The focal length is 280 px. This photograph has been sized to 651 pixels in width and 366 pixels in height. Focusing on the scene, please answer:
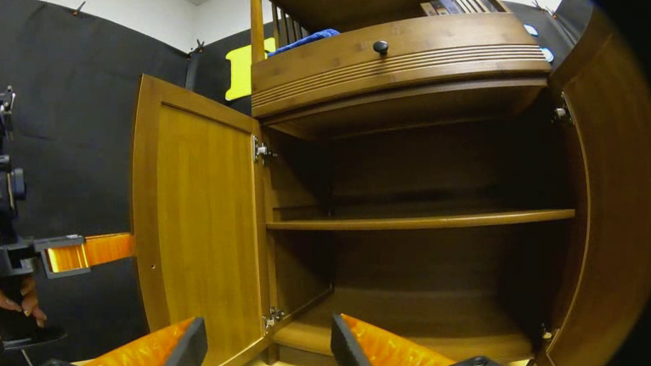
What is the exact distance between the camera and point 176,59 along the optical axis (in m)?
1.101

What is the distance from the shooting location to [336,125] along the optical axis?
0.605 metres

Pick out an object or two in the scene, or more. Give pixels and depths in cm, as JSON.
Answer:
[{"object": "round knob", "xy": [380, 46], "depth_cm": 40.6}, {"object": "blue cloth", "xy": [308, 39], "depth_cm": 53.8}]

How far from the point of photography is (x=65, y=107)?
56.7cm

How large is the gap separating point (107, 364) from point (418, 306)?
2.492 ft

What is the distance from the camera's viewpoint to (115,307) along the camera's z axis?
0.628 metres

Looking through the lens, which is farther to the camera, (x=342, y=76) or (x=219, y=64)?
(x=219, y=64)

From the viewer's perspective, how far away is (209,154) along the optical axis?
1.284 feet

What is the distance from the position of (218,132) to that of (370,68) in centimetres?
29.0

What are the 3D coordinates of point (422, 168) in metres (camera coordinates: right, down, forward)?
(0.274, -0.047, 0.727)

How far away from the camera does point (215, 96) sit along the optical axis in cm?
112.6

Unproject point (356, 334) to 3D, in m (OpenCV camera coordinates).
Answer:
(0.020, 0.084, 0.117)

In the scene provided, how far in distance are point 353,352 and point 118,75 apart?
1218 mm

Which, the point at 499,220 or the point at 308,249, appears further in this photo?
the point at 308,249

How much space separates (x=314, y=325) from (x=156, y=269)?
414mm

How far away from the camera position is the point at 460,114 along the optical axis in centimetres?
50.3

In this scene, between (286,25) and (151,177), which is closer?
(151,177)

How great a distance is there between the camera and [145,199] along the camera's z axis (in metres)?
0.274
